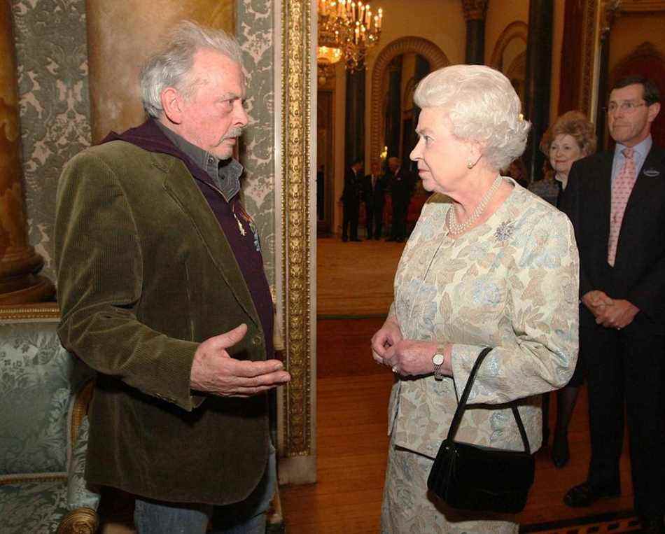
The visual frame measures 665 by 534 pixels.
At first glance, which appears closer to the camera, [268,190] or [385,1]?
[268,190]

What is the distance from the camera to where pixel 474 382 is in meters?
1.35

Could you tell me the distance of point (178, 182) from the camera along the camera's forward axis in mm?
1286

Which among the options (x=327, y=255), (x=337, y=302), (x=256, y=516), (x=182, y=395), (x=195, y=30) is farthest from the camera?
(x=327, y=255)

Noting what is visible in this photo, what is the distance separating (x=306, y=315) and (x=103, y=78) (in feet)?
4.56

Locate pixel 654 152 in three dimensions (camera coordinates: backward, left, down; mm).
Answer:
(-2518, -1431, -507)

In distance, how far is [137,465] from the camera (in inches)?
51.8

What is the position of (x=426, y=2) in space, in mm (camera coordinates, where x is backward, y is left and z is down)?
(-13133, -2180, -6127)

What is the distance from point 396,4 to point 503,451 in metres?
13.5

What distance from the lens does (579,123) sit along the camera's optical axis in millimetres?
3037

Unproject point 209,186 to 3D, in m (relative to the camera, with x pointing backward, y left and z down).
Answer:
(-1.38, 0.30, -0.20)

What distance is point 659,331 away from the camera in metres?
2.46

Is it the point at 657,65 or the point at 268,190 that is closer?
the point at 268,190

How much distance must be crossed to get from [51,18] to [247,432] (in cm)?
205

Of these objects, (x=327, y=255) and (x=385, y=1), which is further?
(x=385, y=1)

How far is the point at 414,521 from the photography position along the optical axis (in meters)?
1.57

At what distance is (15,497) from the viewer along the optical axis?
1.87 metres

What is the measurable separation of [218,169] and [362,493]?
2028 millimetres

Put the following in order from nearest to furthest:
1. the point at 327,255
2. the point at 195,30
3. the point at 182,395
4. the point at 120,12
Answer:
the point at 182,395 < the point at 195,30 < the point at 120,12 < the point at 327,255

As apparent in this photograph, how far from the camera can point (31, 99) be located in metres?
2.49

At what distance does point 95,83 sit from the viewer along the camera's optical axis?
7.14 feet

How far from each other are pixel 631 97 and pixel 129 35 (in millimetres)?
2104

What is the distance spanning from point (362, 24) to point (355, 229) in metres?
4.32
